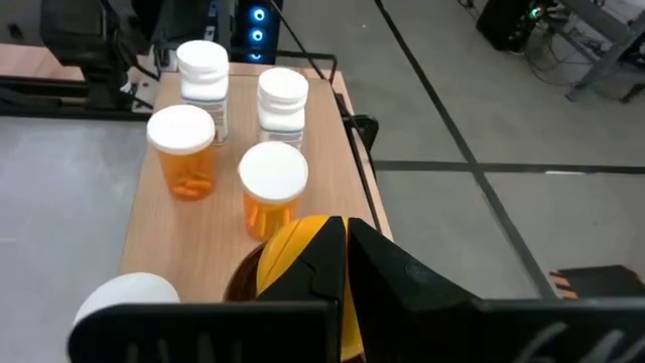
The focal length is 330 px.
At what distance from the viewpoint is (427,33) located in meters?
3.113

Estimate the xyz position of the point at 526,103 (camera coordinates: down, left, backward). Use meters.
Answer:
(-0.600, -1.637, -2.568)

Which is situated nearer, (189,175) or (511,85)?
(189,175)

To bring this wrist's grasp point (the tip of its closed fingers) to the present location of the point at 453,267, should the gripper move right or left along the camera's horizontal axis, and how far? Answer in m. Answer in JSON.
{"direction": "right", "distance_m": 0.589}

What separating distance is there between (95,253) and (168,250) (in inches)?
8.03

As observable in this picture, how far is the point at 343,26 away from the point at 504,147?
67.30 inches

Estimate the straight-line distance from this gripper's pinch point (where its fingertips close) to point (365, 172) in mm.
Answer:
395

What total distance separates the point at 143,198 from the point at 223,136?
88mm

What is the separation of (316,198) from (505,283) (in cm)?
150.8

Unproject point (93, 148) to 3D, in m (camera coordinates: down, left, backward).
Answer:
(-0.044, 0.327, -0.466)

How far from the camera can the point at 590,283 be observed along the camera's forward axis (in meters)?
1.539

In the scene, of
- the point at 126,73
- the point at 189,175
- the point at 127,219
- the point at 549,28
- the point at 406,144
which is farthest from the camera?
the point at 549,28

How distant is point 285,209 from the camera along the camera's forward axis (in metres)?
0.225

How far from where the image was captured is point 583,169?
212.4 centimetres

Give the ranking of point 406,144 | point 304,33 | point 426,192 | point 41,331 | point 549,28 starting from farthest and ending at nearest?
point 549,28, point 304,33, point 406,144, point 426,192, point 41,331

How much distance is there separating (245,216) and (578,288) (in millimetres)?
1854

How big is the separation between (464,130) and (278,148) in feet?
7.243

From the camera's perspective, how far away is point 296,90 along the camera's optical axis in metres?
0.258

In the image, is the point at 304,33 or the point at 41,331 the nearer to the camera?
the point at 41,331

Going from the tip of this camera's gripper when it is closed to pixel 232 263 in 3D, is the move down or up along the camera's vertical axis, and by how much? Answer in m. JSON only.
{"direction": "down", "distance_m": 0.045}

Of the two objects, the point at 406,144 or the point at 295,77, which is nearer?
the point at 295,77

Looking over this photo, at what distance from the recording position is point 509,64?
2.984 m

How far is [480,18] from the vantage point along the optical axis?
10.723 feet

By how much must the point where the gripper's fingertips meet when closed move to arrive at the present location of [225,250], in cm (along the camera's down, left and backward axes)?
(3.6, 8.3, -14.0)

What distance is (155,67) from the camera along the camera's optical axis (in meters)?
0.550

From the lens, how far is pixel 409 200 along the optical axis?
1685 millimetres

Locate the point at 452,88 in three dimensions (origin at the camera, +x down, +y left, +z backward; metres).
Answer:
(-0.702, -1.020, -2.518)
